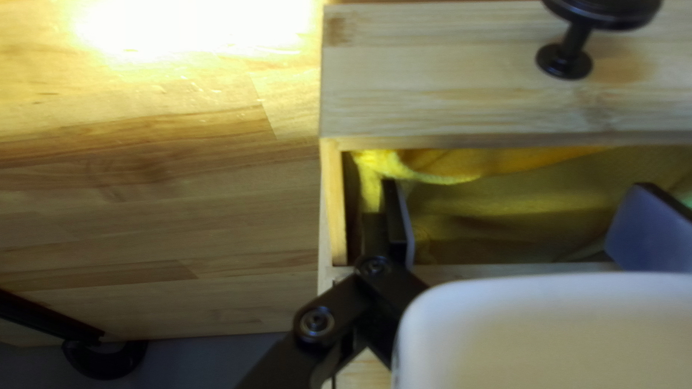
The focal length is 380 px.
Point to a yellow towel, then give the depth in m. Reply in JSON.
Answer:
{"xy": [503, 210], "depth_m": 0.171}

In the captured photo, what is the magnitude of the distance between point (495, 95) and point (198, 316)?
465mm

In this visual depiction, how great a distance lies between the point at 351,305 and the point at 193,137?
0.529ft

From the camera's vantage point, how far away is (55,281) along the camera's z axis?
0.380 meters

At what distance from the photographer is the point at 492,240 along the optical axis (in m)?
0.184

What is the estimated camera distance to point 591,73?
0.119 m

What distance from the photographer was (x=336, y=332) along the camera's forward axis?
0.297 feet

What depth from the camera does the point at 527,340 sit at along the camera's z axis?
6.5 centimetres

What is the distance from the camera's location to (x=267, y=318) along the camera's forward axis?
49.6cm

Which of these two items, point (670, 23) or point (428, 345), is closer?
point (428, 345)

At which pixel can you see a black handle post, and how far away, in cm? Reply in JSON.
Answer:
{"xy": [568, 54], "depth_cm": 11.7}

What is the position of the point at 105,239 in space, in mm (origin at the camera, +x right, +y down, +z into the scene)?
(-196, 33, 312)

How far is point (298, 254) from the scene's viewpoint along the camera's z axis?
1.120 ft

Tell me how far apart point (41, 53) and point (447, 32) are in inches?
6.94

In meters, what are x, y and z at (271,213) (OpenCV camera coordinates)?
(-0.055, 0.011, 0.284)

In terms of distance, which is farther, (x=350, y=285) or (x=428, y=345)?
(x=350, y=285)

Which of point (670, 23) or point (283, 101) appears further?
point (283, 101)

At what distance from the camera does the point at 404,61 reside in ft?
0.404

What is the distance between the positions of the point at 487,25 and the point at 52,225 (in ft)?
1.077
